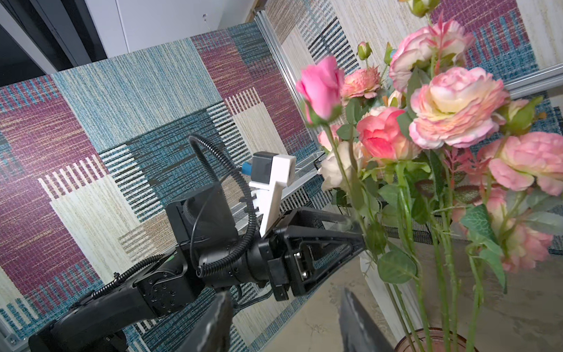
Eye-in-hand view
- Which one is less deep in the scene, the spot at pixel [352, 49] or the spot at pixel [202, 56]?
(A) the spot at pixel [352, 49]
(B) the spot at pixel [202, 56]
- (A) the spot at pixel [352, 49]
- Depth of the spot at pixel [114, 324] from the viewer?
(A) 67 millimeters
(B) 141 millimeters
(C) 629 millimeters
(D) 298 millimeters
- (D) 298 millimeters
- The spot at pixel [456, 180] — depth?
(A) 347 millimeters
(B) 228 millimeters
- (B) 228 millimeters
